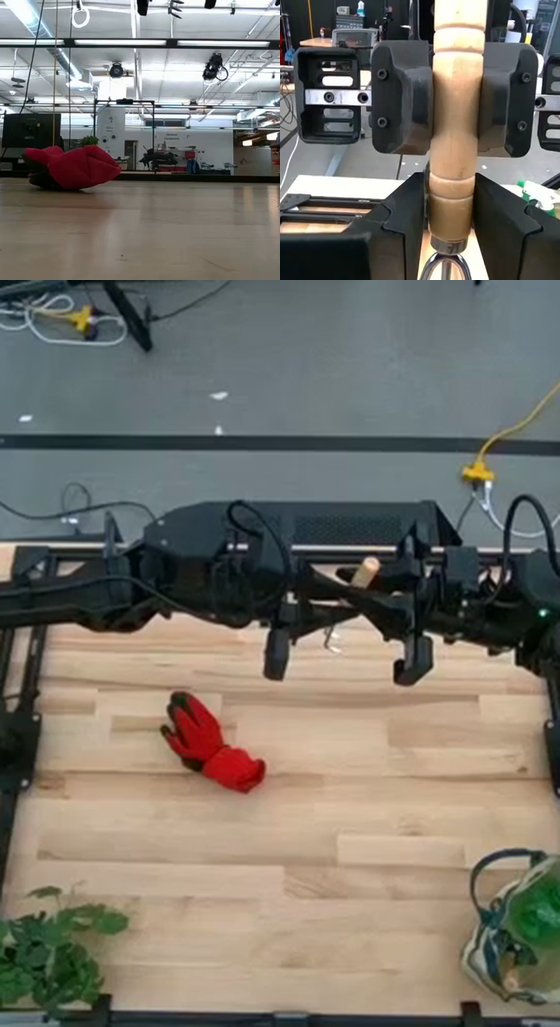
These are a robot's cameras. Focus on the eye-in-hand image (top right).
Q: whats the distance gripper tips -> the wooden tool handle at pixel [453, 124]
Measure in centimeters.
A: About 3.5 cm straight-line.
